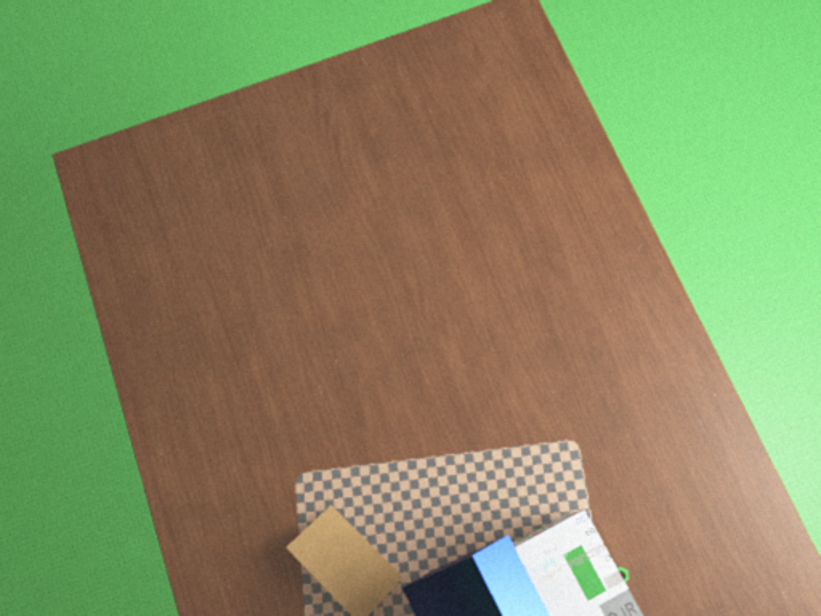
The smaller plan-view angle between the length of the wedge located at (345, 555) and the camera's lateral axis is 44°.
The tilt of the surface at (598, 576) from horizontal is 0°.
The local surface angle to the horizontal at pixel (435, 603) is 59°.
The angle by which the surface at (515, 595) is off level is 31°.
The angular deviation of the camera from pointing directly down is 16°.
